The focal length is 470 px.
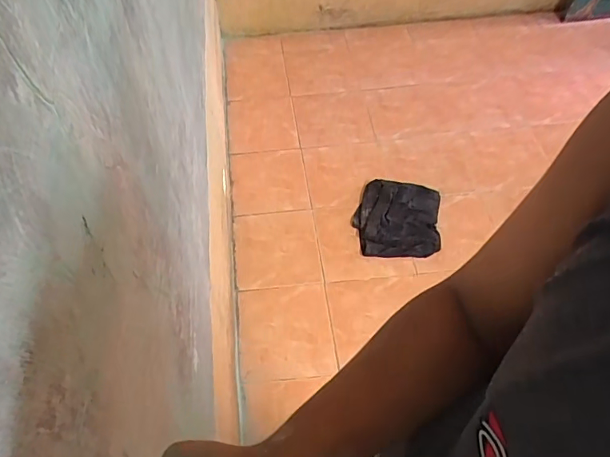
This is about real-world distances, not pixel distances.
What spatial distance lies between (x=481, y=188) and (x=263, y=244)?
2.684 ft

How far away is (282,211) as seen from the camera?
66.97 inches

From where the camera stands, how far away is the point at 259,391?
1.298 m

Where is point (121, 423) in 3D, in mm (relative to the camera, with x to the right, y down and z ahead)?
(-136, 144, 328)

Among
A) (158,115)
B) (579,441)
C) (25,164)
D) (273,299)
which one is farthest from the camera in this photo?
(273,299)

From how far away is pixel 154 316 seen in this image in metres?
0.477

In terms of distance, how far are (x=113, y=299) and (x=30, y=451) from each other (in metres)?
0.146

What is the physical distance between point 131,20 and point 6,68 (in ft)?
1.107

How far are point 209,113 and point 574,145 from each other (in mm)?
1412

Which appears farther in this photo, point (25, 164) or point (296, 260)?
point (296, 260)

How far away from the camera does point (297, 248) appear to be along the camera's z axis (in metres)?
1.592

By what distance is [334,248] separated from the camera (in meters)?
1.603

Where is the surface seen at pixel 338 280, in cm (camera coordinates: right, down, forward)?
(10.3, 17.0, 153.4)

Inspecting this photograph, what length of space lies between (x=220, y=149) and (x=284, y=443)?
4.731 feet

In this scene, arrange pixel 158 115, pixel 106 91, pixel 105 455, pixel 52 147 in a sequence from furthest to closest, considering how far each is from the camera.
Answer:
pixel 158 115 > pixel 106 91 > pixel 105 455 > pixel 52 147

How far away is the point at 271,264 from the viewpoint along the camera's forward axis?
61.42 inches

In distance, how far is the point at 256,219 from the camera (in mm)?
1681

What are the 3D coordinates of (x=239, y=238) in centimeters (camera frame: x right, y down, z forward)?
(-23.2, 3.7, 161.4)

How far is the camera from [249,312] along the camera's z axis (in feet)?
4.778

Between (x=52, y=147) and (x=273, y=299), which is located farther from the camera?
(x=273, y=299)

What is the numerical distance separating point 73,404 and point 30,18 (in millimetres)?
221

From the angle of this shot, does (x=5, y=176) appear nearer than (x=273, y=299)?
Yes

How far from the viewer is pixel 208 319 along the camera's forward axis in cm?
82.3
